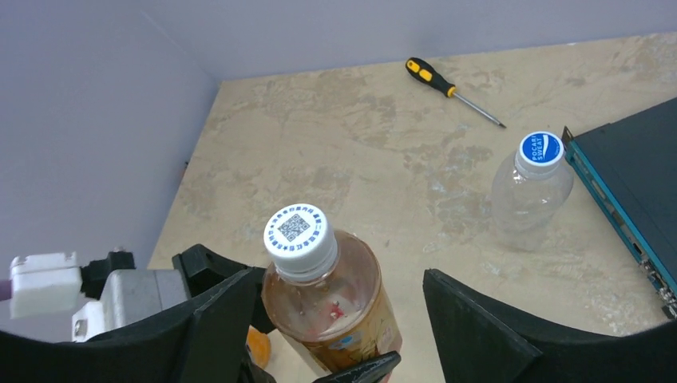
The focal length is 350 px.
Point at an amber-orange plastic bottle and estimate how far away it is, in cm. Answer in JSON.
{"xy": [325, 298], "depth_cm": 17.1}
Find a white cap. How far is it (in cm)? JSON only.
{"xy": [299, 239], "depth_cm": 14.6}
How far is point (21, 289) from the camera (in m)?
0.114
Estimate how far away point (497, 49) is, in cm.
54.6
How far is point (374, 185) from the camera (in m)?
0.543
